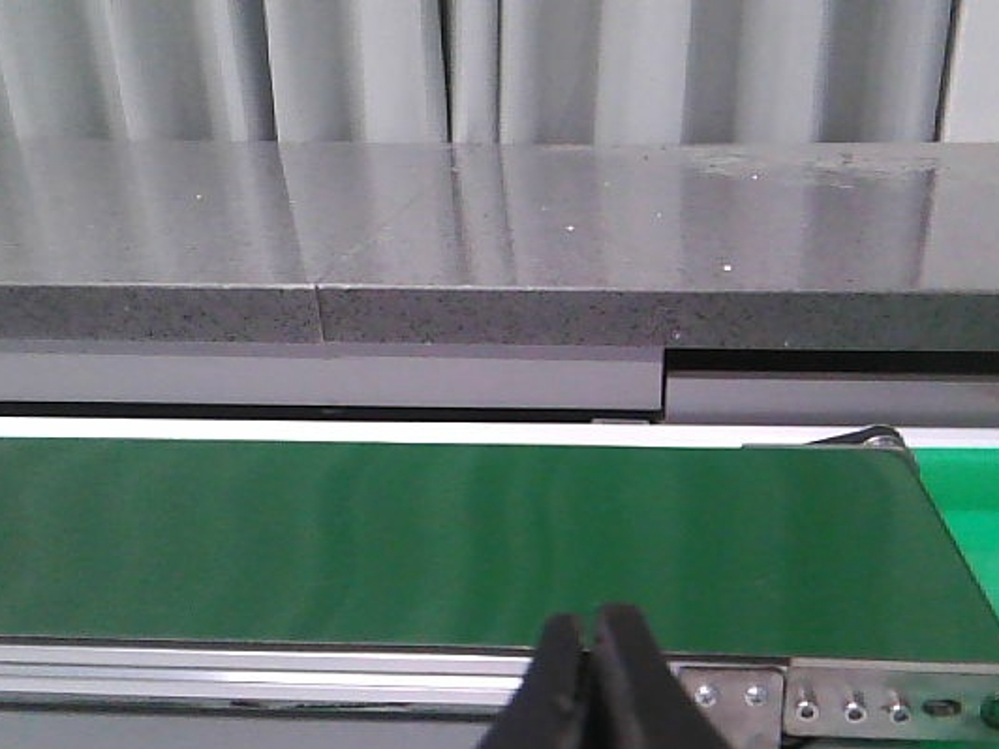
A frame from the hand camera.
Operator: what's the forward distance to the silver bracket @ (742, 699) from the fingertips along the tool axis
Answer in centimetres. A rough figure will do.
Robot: 15 cm
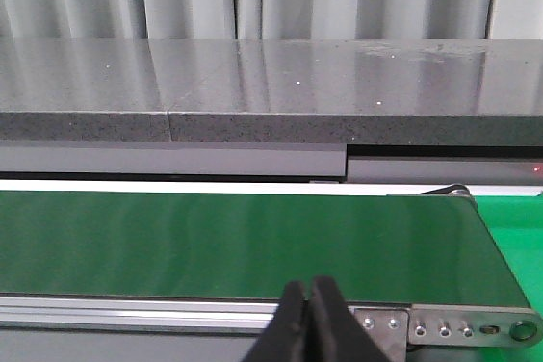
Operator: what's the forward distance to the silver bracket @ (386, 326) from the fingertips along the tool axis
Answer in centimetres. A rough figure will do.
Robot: 15 cm
